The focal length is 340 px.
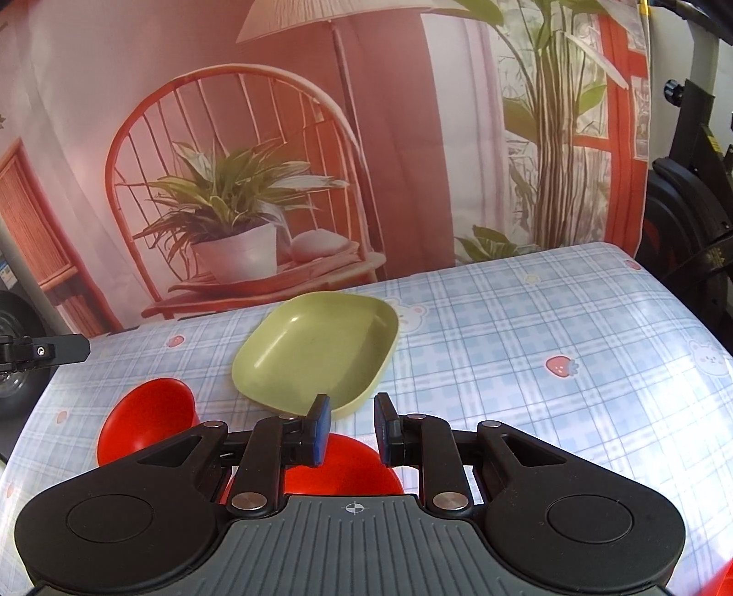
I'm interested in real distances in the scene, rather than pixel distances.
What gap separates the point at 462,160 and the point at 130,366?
0.541 metres

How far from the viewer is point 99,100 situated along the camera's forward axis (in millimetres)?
318

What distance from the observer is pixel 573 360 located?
256mm

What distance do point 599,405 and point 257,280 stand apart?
1.598ft

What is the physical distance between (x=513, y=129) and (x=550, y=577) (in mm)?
499

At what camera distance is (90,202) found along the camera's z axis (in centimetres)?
42.4

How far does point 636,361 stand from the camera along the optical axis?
9.04 inches

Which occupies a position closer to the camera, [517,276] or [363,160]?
[517,276]

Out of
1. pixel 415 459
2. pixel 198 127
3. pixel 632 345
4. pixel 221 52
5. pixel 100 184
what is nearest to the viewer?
pixel 415 459

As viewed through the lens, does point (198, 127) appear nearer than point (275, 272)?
Yes

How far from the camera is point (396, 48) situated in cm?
31.6

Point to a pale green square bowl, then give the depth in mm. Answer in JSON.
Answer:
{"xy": [316, 353], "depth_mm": 339}

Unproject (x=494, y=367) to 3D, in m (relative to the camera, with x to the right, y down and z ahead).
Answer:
(0.124, 0.041, 0.276)

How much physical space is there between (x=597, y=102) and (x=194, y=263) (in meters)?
0.687

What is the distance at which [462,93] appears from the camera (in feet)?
1.163

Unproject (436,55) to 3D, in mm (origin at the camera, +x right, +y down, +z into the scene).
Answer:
(107, -326, 321)

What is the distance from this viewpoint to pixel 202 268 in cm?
52.5

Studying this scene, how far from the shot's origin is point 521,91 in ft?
1.123
